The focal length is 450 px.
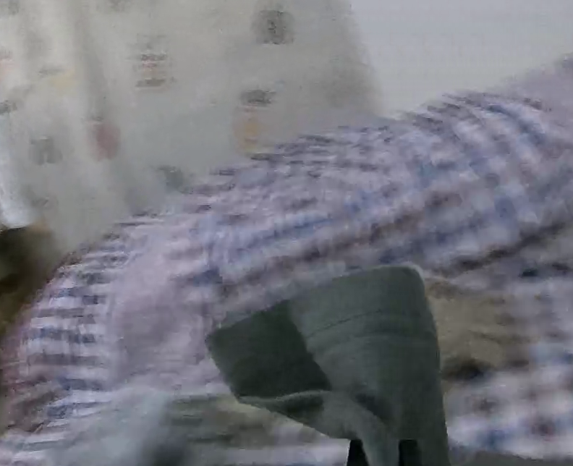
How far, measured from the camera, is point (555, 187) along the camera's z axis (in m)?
0.533

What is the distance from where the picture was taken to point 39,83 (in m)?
1.227

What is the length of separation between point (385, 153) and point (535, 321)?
34.4 cm

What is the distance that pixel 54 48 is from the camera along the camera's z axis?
1.184 meters

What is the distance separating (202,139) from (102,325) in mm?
590

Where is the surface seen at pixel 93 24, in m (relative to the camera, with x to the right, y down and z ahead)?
(-0.590, -0.640, 1.138)

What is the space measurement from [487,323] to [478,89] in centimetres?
75.8

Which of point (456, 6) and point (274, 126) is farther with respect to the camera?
point (274, 126)

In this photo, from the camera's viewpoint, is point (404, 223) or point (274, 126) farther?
point (274, 126)

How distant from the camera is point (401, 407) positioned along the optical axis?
128mm

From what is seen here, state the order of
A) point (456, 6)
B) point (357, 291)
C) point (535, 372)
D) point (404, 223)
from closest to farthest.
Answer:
1. point (357, 291)
2. point (535, 372)
3. point (404, 223)
4. point (456, 6)

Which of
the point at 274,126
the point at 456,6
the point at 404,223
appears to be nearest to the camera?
the point at 404,223

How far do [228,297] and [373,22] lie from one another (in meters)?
0.739

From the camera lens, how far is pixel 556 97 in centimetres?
61.6

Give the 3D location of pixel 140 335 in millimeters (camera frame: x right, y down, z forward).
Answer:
(-254, 161, 725)

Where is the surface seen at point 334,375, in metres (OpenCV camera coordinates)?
(0.015, 0.045, 0.136)

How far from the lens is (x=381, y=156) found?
689 mm

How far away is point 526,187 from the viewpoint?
0.547 m

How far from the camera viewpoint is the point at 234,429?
50.3cm

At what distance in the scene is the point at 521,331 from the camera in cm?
47.4

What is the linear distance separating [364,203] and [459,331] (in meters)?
0.271

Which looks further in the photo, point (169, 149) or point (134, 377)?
point (169, 149)

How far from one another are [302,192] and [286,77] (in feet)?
1.635
